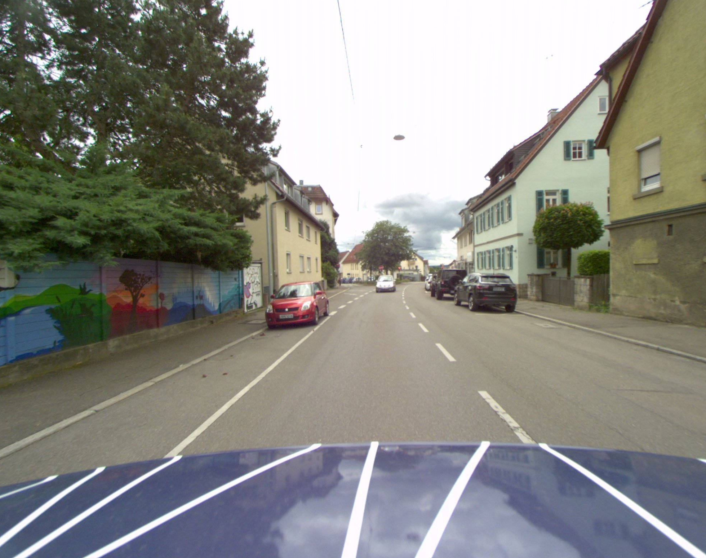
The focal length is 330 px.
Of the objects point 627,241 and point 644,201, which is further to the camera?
point 627,241

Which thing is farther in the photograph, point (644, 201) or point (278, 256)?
point (278, 256)

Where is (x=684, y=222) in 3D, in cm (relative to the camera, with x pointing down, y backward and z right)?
(-147, -799, 873)

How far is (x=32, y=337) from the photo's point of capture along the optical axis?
6.00 m

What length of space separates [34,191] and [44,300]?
6.50 ft

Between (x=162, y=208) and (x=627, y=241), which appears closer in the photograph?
(x=162, y=208)

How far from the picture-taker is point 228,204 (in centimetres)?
1125

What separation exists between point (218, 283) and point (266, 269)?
7505 mm

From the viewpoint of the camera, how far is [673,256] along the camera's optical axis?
8361 mm

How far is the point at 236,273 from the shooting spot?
13.8m

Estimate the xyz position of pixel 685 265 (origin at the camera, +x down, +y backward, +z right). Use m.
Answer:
(-0.37, -8.03, 8.78)

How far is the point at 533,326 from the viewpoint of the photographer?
994 centimetres

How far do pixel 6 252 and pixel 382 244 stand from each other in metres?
48.6

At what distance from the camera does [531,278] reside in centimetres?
1671

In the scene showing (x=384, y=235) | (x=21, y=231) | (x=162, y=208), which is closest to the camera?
(x=21, y=231)

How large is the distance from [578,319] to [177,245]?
12317 millimetres

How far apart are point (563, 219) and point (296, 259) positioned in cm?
1706

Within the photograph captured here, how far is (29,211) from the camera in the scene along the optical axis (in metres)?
5.84

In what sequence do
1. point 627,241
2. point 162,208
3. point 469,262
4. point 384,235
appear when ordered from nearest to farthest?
point 162,208, point 627,241, point 469,262, point 384,235

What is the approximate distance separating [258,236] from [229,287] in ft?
23.1

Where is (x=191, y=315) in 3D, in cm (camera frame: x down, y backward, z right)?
(116, -1084, -506)

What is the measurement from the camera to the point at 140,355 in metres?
7.97

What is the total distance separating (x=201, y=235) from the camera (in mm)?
8015
